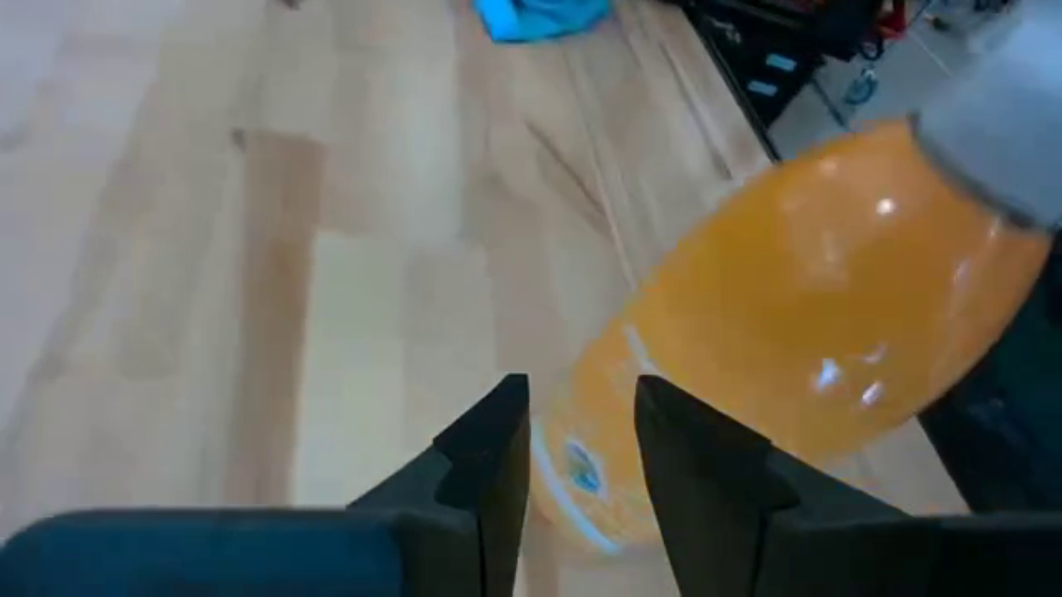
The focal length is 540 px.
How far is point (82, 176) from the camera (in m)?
0.255
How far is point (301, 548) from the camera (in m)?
0.035
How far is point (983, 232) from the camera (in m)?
0.107
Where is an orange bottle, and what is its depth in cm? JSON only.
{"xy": [835, 296], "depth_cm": 11.9}
